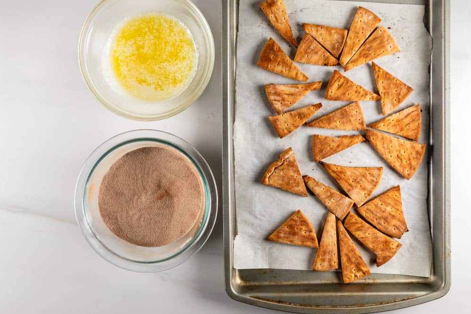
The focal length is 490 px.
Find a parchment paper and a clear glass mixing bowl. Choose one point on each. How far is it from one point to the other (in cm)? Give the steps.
Parchment paper: pixel (269, 146), depth ≈ 57.7 cm
Clear glass mixing bowl: pixel (118, 244), depth ≈ 58.4 cm
Offset in the image plane ≈ 21.5 cm
Depth offset = 58.4 − 57.7 = 0.7 cm
Total distance = √(offset in the image plane² + depth offset²) = √(21.5² + 0.7²) = 21.5 cm
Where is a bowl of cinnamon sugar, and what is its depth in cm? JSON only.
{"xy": [145, 200], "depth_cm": 56.3}
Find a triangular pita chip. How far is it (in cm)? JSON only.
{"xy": [350, 256], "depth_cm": 57.4}
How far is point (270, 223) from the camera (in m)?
0.58
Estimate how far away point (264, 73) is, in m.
0.58
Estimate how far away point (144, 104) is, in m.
0.58
